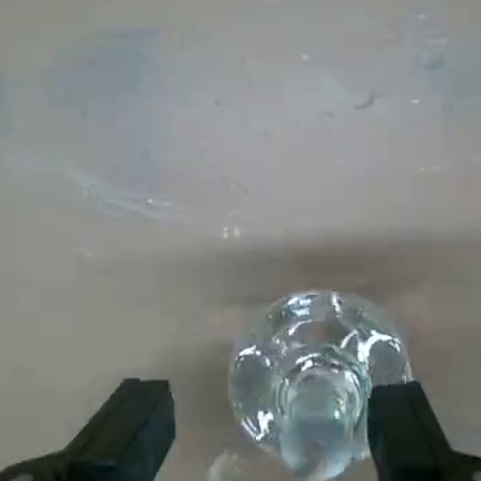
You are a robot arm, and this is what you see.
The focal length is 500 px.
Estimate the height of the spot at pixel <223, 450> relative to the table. 0.0 cm
